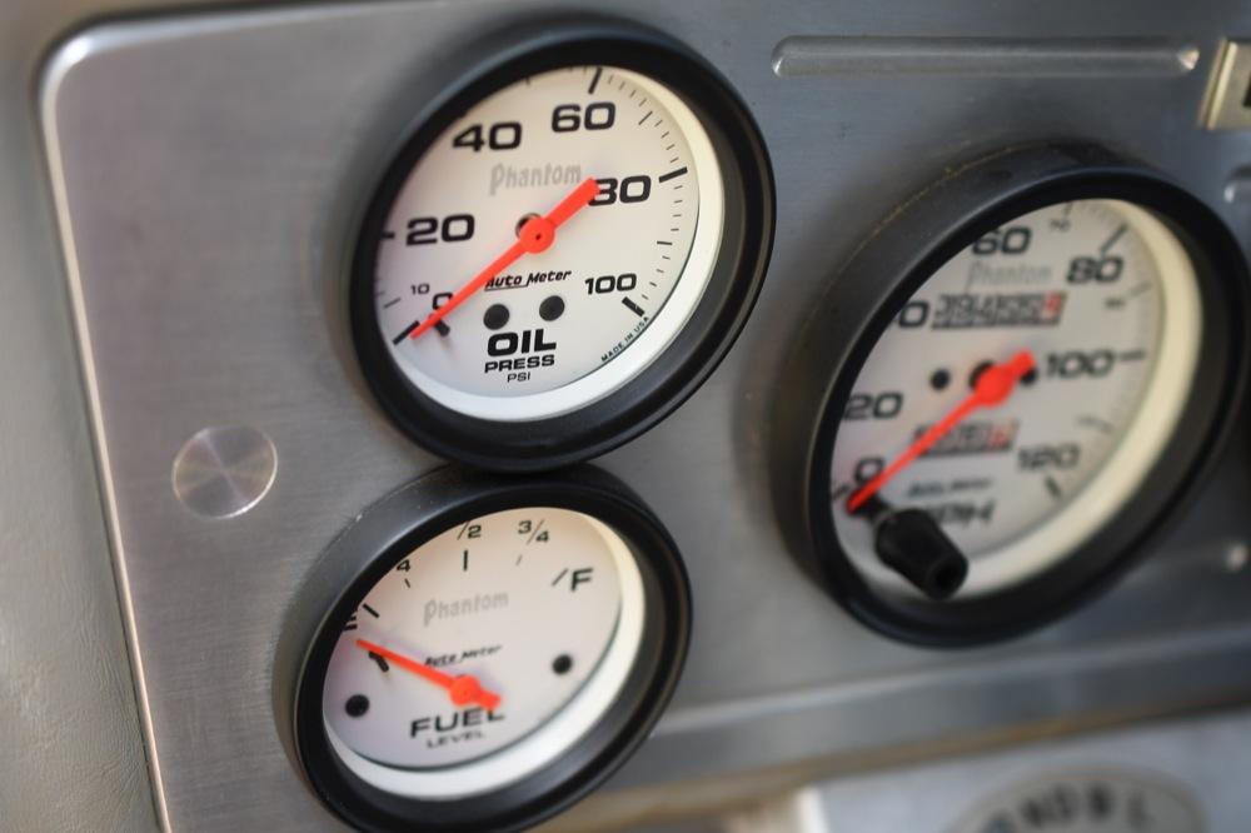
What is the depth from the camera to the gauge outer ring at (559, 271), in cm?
33.7
